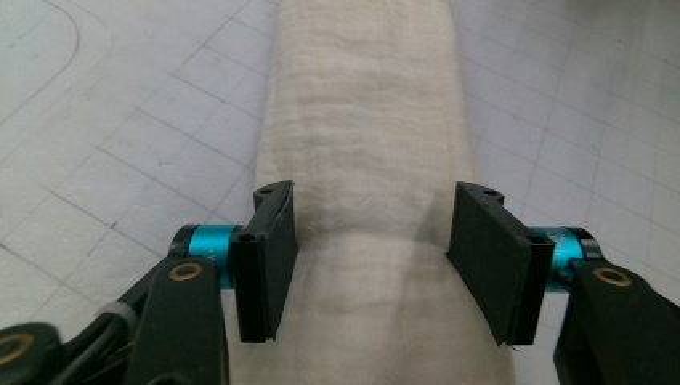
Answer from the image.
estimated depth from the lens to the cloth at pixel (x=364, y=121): 10.4cm
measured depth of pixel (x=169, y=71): 13.6cm
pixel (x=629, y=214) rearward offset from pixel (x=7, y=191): 2.6cm
